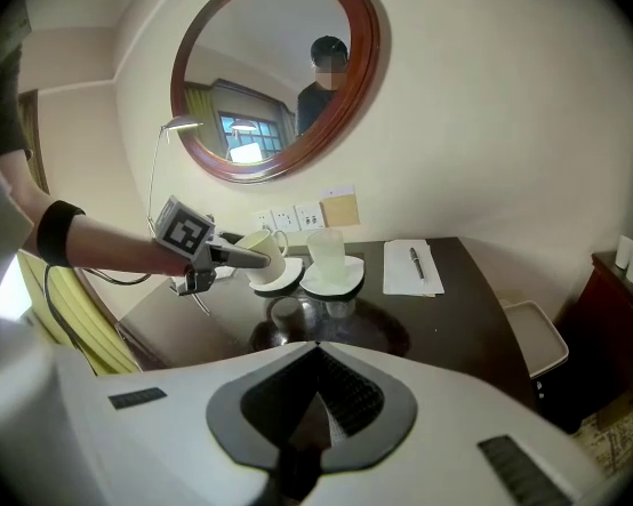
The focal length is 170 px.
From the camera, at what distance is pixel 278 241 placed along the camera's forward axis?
651 mm

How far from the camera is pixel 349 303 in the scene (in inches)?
12.57

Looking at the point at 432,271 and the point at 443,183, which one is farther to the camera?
the point at 443,183

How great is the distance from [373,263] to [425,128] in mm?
362

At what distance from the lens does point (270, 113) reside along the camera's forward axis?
411mm

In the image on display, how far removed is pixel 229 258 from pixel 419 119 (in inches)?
20.27

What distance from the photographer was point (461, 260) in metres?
0.323

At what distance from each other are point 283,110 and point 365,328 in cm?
56.7

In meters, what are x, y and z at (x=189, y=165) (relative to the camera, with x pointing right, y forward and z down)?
(-0.565, 0.613, -0.391)

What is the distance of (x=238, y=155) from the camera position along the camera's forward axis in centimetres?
51.1

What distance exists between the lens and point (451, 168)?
1.120ft

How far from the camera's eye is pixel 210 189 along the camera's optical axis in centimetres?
63.6

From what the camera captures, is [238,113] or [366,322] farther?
[238,113]

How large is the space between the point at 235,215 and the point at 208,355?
538 mm

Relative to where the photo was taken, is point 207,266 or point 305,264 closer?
point 207,266

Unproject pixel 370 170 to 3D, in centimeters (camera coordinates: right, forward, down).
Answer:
(14.4, 42.1, -21.9)

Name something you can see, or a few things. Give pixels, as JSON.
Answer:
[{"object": "round wood-framed mirror", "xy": [280, 73]}]

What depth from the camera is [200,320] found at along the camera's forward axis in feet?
1.207
